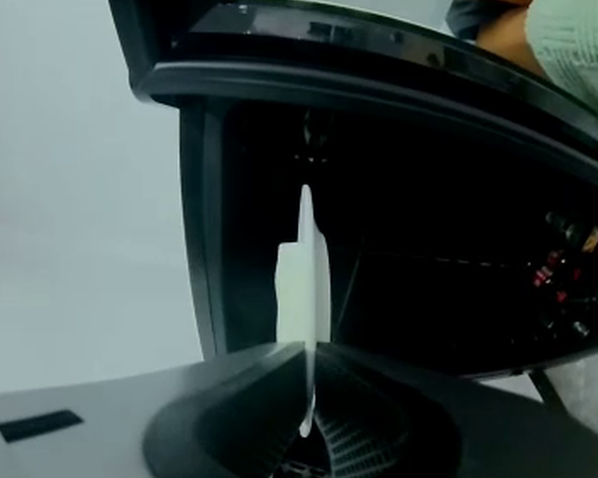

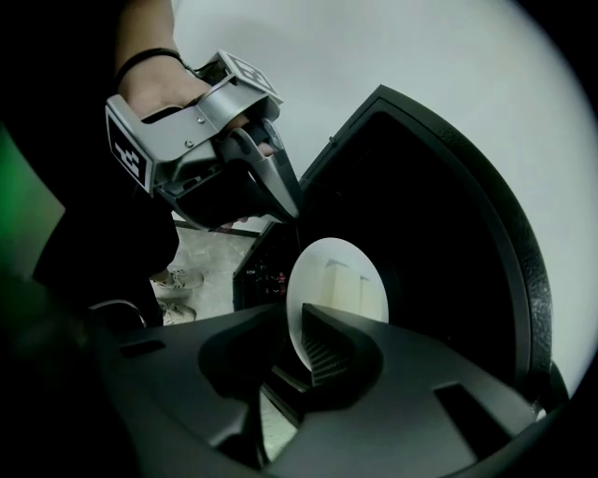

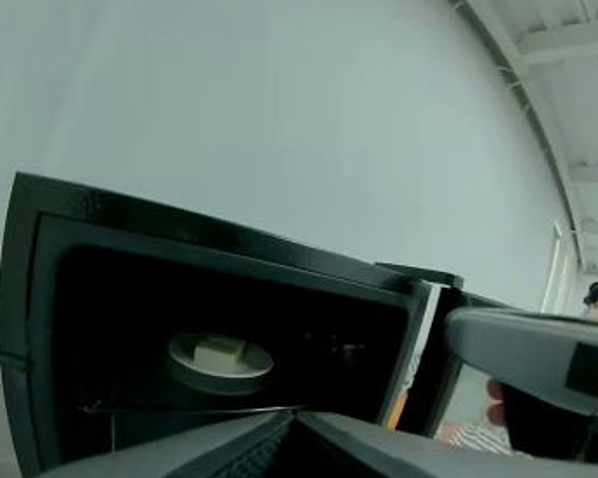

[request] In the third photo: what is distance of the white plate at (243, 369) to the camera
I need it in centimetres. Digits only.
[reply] 30.0
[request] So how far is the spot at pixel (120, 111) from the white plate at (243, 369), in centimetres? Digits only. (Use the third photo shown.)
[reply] 59.1
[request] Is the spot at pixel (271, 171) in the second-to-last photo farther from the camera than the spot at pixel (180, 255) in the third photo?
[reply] nope
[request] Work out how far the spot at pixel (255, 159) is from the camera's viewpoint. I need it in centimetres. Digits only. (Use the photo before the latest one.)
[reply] 10.1
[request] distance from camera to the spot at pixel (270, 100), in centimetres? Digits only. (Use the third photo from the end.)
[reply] 10.5
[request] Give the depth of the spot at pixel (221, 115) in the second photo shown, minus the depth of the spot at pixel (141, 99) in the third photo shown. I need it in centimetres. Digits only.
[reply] -44.9
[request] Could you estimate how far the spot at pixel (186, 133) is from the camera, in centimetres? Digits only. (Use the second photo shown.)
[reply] 6.7
